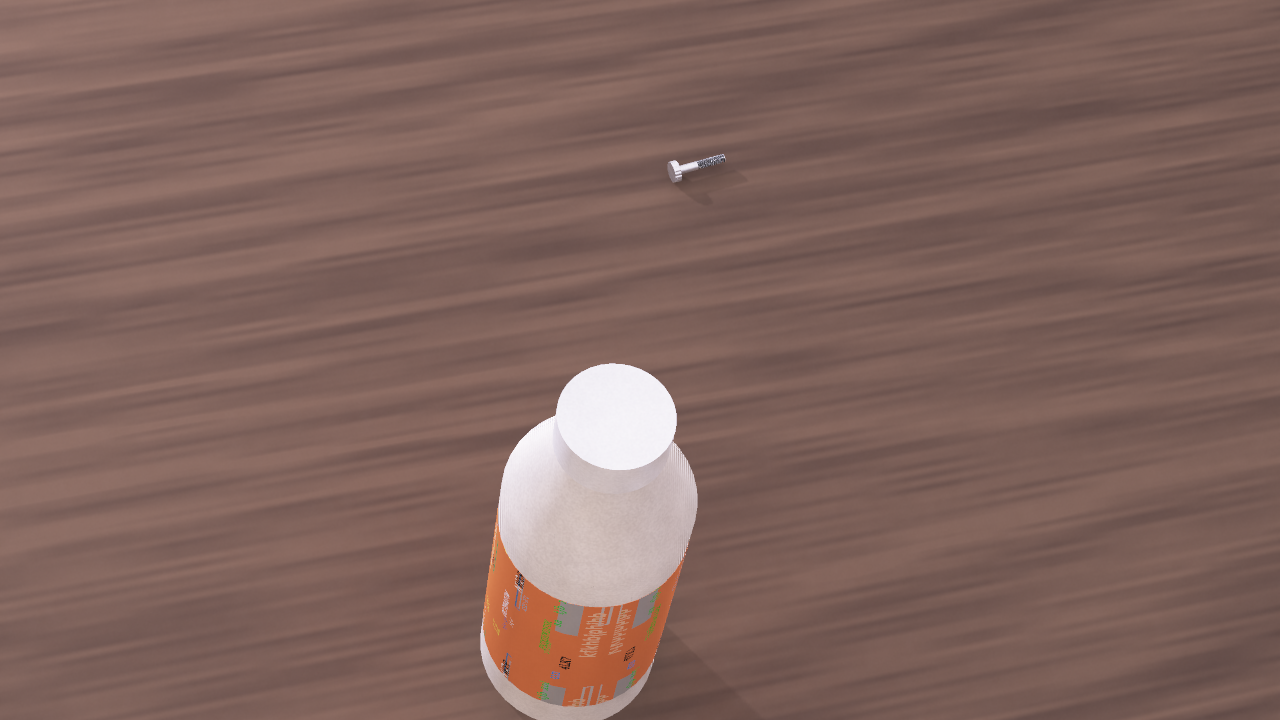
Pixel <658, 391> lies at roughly 623 mm from the camera.
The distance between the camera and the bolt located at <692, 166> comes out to 825 mm.
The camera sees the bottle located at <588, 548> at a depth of 636 mm.
